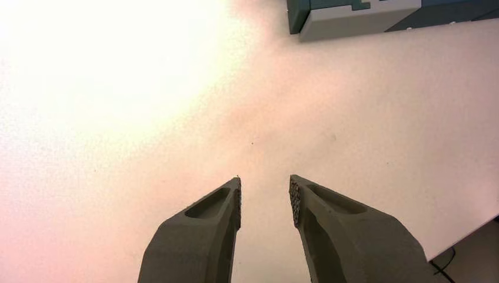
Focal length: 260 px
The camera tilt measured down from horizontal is 84 deg.
